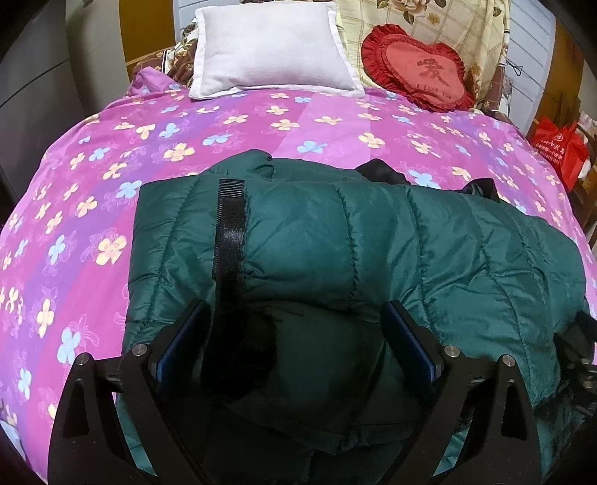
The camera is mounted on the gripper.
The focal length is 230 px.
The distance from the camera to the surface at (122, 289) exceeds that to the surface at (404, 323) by 6.0cm.
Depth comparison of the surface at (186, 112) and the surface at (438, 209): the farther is the surface at (186, 112).
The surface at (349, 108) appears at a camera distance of 37.6cm.
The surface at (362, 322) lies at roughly 10.5cm from the camera.
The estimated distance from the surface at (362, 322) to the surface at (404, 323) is 2.4cm.
